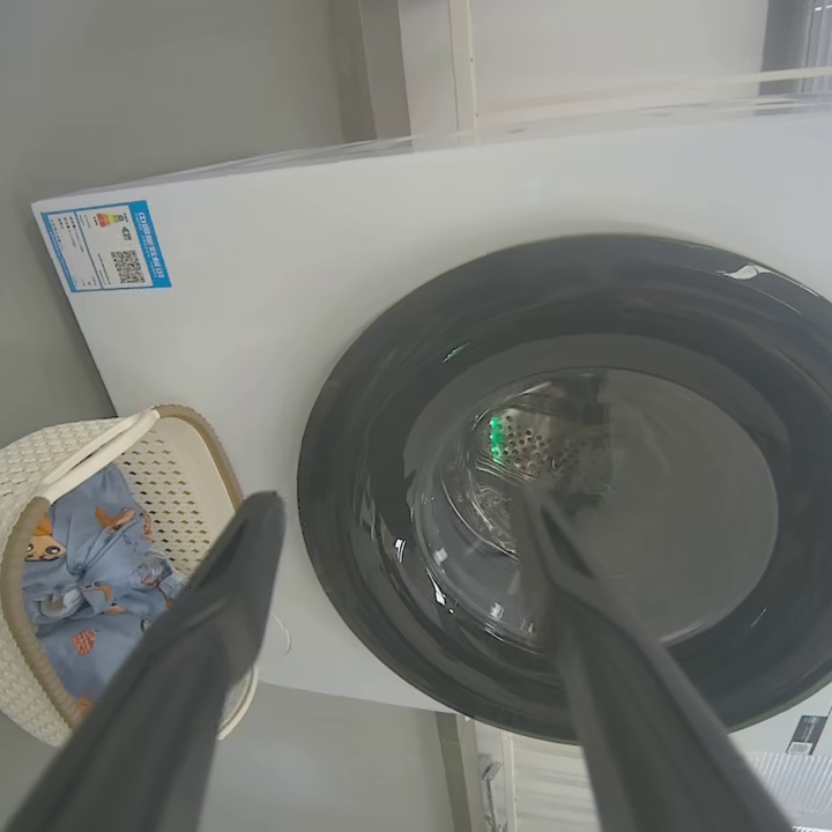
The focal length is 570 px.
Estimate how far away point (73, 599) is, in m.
0.445
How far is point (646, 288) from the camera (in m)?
0.344
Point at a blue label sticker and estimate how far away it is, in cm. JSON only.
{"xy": [102, 238], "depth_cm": 44.6}
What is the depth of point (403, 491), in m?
0.483
